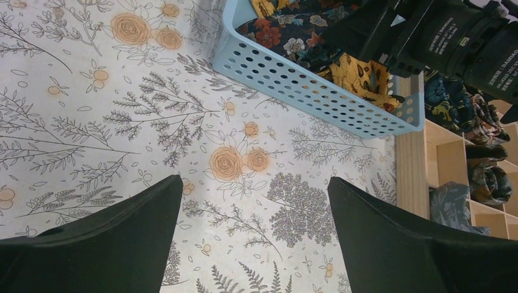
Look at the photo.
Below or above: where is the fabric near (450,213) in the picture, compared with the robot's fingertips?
below

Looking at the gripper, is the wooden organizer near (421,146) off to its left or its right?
right

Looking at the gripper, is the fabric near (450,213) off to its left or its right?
right

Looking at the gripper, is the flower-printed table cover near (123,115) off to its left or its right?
left

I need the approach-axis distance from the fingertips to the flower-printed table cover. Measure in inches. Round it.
4in

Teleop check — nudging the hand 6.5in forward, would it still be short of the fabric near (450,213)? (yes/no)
no

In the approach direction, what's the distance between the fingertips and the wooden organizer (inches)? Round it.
7in

